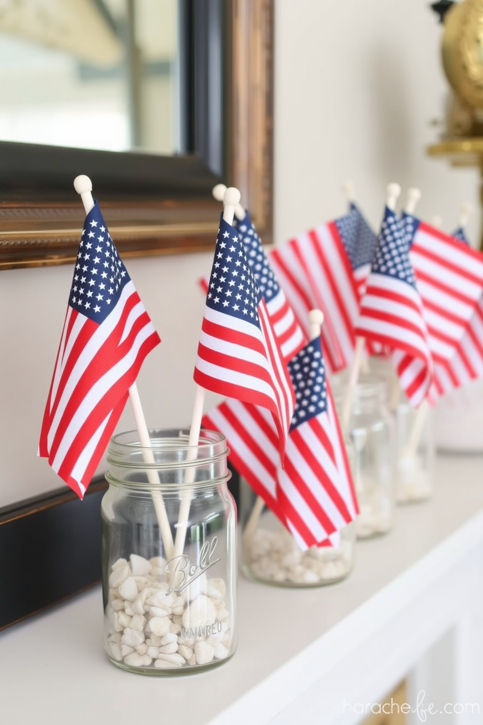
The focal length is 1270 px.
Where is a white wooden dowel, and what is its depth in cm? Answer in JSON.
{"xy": [138, 409], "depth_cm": 77.9}
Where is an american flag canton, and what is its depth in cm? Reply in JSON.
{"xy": [96, 270], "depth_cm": 74.0}
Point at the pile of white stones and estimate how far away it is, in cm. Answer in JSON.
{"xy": [164, 618], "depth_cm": 74.7}
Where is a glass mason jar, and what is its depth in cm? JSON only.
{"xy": [162, 570], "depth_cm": 75.8}
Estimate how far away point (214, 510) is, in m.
0.778
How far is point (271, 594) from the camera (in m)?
0.890
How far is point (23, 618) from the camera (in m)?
0.833
